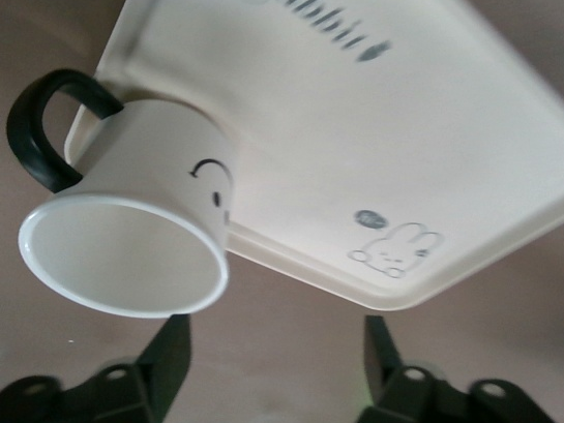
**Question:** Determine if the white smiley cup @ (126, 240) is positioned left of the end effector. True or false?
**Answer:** true

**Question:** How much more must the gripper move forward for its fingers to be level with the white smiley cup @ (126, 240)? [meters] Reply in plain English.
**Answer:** In the pointing direction, the distance still to close between the jaws and the white smiley cup @ (126, 240) is 0.072 m.

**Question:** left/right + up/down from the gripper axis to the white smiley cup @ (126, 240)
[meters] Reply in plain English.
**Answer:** The alignment correction needed for the white smiley cup @ (126, 240) in the gripper's own frame is 0.092 m to the left and 0.029 m up.

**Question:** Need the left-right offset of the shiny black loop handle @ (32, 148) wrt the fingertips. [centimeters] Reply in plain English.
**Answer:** The left-right offset of the shiny black loop handle @ (32, 148) with respect to the end effector is 9.6 cm to the left.

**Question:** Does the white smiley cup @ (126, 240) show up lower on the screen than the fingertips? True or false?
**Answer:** False.

